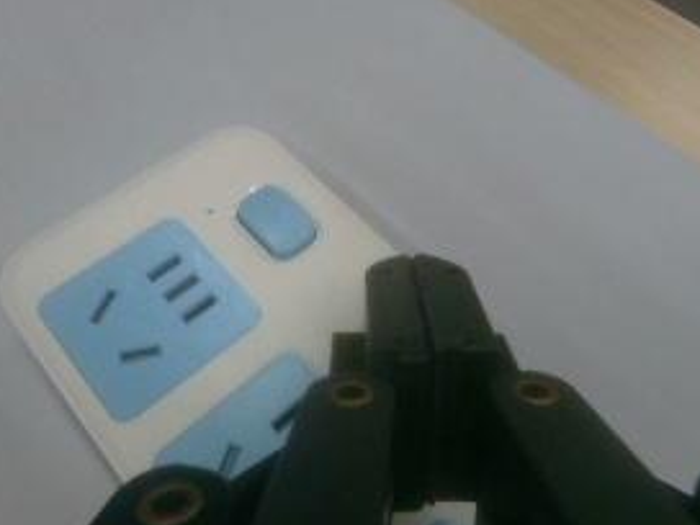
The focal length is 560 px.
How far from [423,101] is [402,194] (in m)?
0.039

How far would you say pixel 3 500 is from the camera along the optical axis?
126mm

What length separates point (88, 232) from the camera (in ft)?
0.409

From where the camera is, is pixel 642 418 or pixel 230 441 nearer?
pixel 230 441

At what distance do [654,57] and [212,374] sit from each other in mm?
231

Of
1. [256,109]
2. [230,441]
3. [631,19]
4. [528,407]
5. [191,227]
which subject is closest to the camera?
[528,407]

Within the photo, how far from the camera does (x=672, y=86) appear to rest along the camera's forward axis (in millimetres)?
230

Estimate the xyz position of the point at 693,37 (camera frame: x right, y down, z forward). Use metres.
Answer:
(0.154, -0.101, 0.246)

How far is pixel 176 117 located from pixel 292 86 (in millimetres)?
39

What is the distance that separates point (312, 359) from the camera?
0.113 m

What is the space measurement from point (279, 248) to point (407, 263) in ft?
0.095

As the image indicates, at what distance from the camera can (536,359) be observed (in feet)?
0.486

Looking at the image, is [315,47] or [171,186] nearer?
[171,186]

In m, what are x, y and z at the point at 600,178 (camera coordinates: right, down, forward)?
(0.081, -0.027, 0.177)

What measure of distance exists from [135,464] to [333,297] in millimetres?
49

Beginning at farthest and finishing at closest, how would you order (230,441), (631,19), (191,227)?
(631,19) > (191,227) > (230,441)

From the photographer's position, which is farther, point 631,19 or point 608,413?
point 631,19

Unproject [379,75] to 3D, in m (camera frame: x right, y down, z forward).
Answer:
(0.010, -0.064, 0.193)

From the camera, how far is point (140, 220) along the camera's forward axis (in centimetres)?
12.7

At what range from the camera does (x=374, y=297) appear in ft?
0.298

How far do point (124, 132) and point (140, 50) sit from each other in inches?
1.44

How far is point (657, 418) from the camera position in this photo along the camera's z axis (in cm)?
14.2

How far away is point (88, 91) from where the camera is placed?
18.2 centimetres
